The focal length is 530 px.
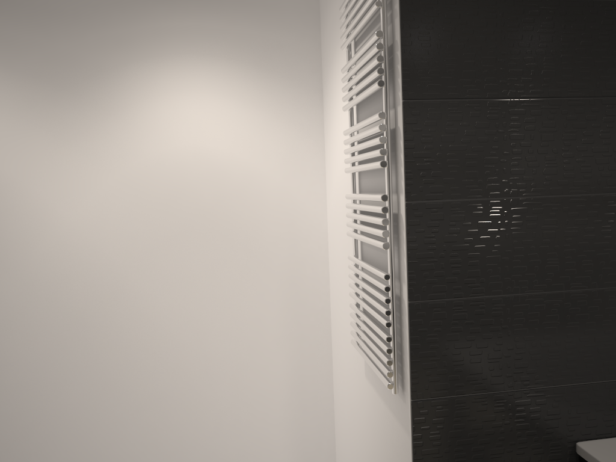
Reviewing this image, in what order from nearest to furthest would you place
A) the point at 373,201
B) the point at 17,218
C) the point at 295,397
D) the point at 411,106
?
1. the point at 411,106
2. the point at 373,201
3. the point at 17,218
4. the point at 295,397

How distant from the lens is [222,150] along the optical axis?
257 cm

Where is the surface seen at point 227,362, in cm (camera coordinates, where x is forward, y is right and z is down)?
(261, -39, 73)

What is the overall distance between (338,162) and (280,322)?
867mm

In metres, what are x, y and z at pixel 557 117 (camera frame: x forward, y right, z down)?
(1.53, 0.72, -0.28)

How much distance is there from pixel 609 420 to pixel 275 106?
1.85 m

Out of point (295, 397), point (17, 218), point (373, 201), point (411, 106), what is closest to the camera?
point (411, 106)

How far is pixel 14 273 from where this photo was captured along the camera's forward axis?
8.04 ft

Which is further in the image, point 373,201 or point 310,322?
point 310,322

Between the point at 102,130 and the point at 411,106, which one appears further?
the point at 102,130

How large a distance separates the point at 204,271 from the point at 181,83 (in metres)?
0.90

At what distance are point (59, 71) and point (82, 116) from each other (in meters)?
0.22

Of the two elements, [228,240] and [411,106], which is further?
[228,240]

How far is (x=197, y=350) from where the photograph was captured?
259 cm

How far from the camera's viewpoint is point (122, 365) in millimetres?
2540

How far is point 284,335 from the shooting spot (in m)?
2.65

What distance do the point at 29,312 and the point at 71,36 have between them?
4.22ft

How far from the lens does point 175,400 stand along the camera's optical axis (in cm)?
258

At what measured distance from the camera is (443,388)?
1514mm

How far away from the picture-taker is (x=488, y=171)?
1.51 m

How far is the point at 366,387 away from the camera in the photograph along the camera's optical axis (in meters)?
2.01

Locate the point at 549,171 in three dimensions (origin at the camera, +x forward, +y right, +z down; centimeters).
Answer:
(153, 69, -12)

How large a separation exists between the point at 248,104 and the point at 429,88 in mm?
1282
